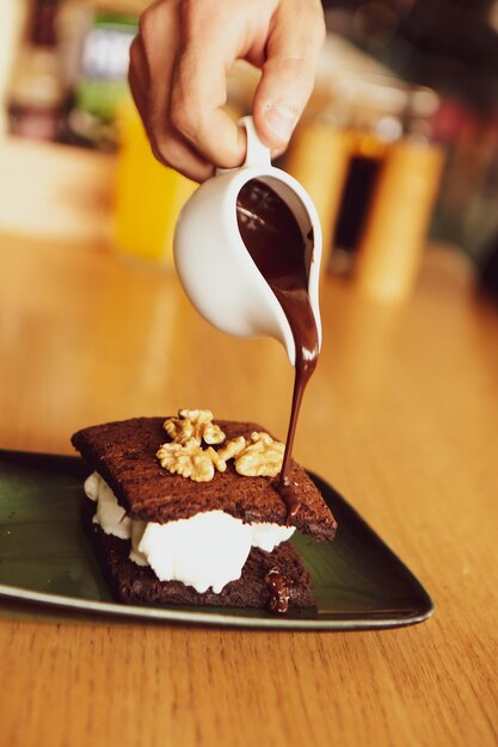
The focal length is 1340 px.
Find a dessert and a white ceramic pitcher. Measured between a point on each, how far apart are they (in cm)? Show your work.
Dessert: pixel (198, 513), depth ≈ 49.8 cm
White ceramic pitcher: pixel (232, 260), depth ≈ 51.1 cm
Gap across the image ≈ 9.6 cm
Depth gap = 51.1 - 49.8 = 1.3 cm
Total distance = √(gap across the image² + depth gap²) = √(9.6² + 1.3²) = 9.7 cm
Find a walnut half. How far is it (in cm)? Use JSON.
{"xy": [190, 461], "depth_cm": 51.5}
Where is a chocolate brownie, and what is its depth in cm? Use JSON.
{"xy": [186, 494], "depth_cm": 49.6}
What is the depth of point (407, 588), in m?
0.52
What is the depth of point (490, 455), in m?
0.76
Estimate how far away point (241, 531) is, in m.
0.51
